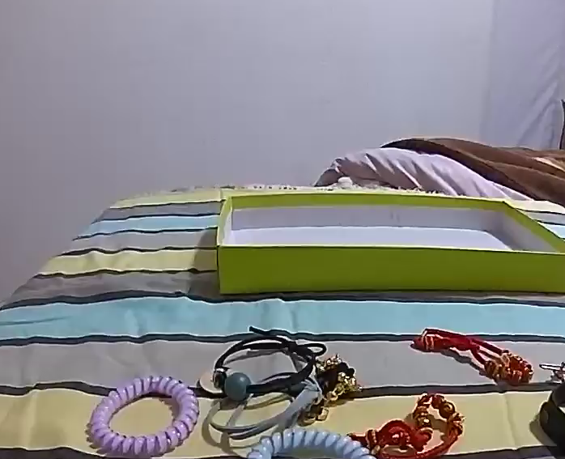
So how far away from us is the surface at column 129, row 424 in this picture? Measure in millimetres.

About 214 mm from the camera.

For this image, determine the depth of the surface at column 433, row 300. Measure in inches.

Around 13.1 in.

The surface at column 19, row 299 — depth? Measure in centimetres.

34.4 cm or so.

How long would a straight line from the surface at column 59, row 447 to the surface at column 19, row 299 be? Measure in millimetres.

approx 187 mm

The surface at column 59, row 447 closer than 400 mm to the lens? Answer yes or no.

Yes.

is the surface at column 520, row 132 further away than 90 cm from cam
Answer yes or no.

Yes.

